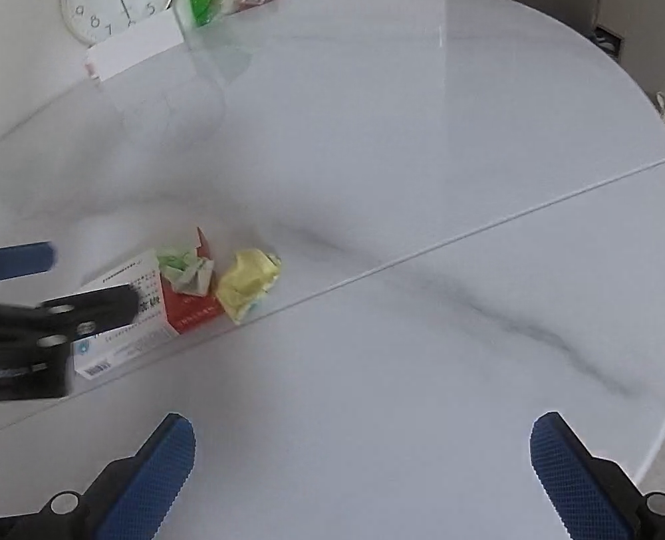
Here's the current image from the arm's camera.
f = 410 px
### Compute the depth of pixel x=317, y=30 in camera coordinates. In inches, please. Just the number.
23.0

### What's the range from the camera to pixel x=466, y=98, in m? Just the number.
0.401

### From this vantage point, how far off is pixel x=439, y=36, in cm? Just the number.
51.2

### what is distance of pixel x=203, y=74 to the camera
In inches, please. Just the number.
22.2

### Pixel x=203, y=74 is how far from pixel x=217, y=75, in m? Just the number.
0.038

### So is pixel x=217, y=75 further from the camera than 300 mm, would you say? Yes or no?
yes

